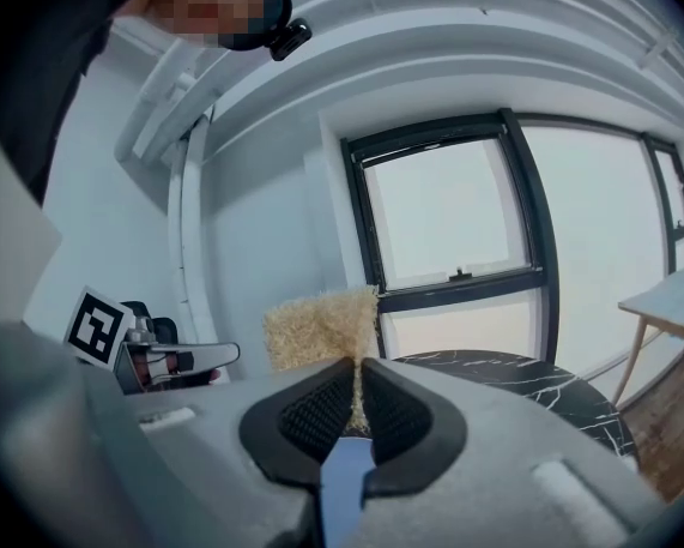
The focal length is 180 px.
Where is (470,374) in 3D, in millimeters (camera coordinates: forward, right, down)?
(443, 389, 320)

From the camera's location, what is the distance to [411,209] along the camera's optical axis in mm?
863

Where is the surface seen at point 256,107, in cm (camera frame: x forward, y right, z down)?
(68.9, -46.5, -85.0)

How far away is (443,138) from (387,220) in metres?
0.536

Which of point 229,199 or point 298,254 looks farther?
point 229,199

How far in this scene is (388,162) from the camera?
857mm

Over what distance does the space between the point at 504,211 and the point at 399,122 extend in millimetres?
731

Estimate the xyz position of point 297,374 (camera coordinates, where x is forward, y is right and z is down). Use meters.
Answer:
(0.084, -0.023, 0.050)

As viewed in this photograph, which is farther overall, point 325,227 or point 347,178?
point 347,178

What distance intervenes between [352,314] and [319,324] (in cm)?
2.2

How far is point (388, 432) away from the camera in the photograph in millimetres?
70

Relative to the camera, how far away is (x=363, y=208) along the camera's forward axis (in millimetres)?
899

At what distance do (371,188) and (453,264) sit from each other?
596 mm

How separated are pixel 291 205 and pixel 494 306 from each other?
109.6cm

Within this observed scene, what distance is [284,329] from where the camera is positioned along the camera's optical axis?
11.4 cm

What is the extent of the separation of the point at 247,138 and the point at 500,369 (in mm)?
1473

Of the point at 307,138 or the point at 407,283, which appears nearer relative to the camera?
the point at 307,138

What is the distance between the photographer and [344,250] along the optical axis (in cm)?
66.2

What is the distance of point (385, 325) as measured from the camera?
0.920 metres

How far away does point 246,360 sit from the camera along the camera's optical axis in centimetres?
91.5

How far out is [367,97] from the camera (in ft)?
1.837
